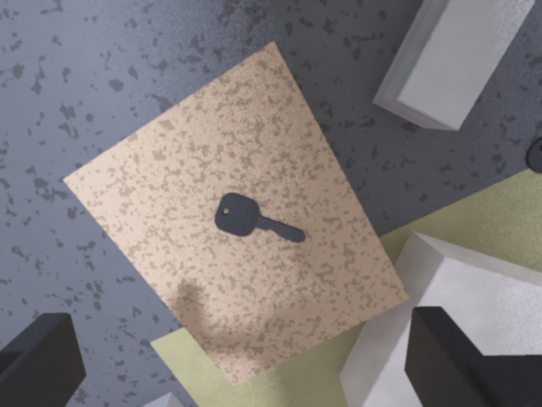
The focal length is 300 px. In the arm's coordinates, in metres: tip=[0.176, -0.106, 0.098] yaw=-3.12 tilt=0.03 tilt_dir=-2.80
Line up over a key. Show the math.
Key: at (251, 219)
Spot straight below the gripper: (252, 230)
Error right in the picture: about -0.001 m
Error up in the picture: about 0.007 m
Picture right, in the arm's axes = (cos(yaw), sin(yaw)) = (cos(-3.12), sin(-3.12)) = (-1.000, -0.022)
Picture up, in the arm's axes = (-sin(yaw), cos(yaw)) = (0.022, -1.000)
Move = error right * picture right + error up * picture up = -0.001 * (-1.000, -0.022) + 0.007 * (0.022, -1.000) = (0.001, -0.007) m
New position = tip + move = (0.176, -0.106) + (0.001, -0.007) = (0.177, -0.113) m
Distance to move = sqrt(0.001^2 + (-0.007)^2) = 0.007 m
Already lined up (within 0.02 m)? 0.007 < 0.02, so yes
